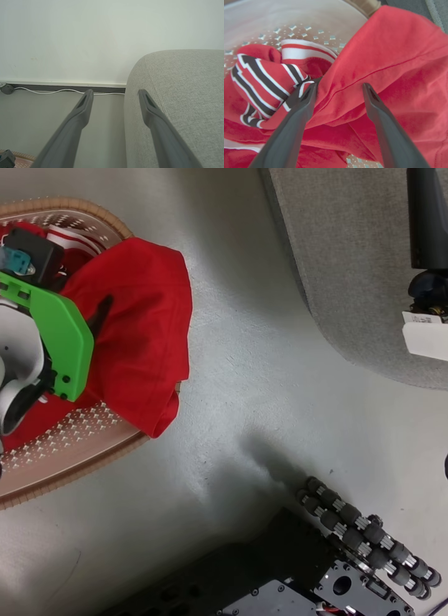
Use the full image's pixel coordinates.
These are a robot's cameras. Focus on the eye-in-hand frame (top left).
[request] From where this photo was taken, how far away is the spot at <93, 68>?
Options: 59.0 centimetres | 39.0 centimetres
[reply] 59.0 centimetres
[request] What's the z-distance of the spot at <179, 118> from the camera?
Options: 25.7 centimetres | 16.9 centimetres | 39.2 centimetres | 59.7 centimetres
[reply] 16.9 centimetres
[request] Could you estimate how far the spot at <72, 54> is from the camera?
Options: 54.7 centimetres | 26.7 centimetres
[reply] 54.7 centimetres
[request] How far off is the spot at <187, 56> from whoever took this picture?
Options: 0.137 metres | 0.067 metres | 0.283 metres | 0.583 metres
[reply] 0.283 metres
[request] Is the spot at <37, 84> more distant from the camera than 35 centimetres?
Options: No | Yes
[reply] Yes
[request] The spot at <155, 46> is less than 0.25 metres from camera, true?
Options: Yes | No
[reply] No
